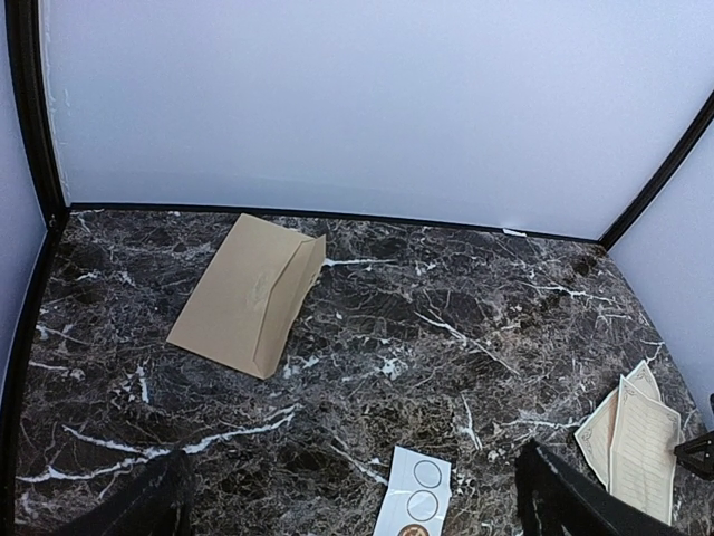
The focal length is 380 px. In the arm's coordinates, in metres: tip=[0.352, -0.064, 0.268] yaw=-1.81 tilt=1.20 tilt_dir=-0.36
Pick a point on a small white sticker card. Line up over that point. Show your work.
Small white sticker card: pixel (415, 505)
Where the gripper would land: (262, 532)
Error right in the picture ≈ 0.142 m
Error up in the picture ≈ 0.033 m
Picture right, in the arm's axes = (cos(yaw), sin(yaw)) = (cos(-1.81), sin(-1.81)) = (-0.237, -0.972)
Picture up, in the arm's axes = (-sin(yaw), cos(yaw)) = (0.972, -0.237)
Move = error right × picture right + error up × picture up = 0.142 × (-0.237, -0.972) + 0.033 × (0.972, -0.237) = (-0.002, -0.146) m
New position = tip + move = (0.352, -0.064) + (-0.002, -0.146) = (0.350, -0.210) m
Length of the move = √((-0.002)² + (-0.146)²) = 0.146 m
Lined up before moving (within 0.02 m)? 0.146 ≥ 0.02, so no
